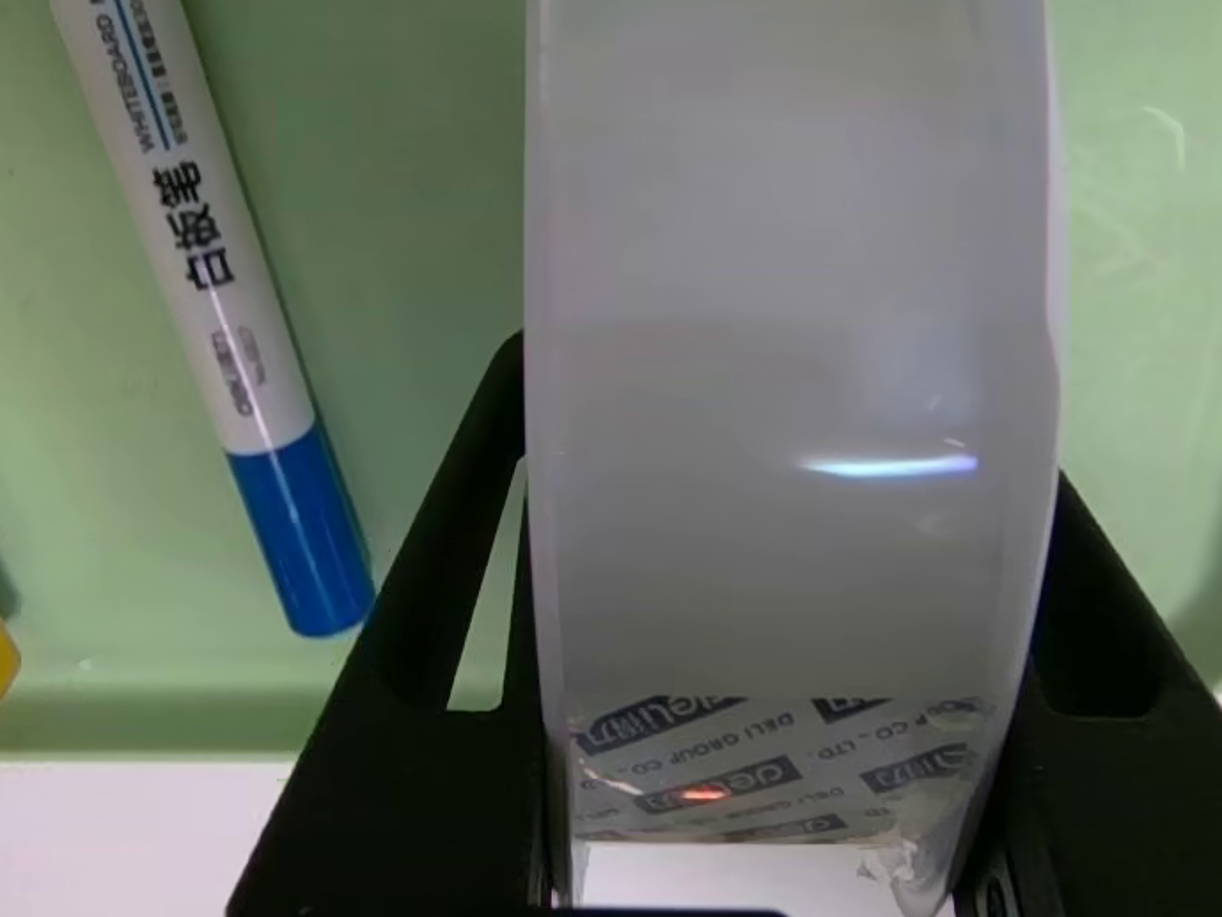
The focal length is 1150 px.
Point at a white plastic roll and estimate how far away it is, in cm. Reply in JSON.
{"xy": [795, 114], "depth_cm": 7.3}
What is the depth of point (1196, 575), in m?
0.209
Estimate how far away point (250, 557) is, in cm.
21.0
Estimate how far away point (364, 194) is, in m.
0.177
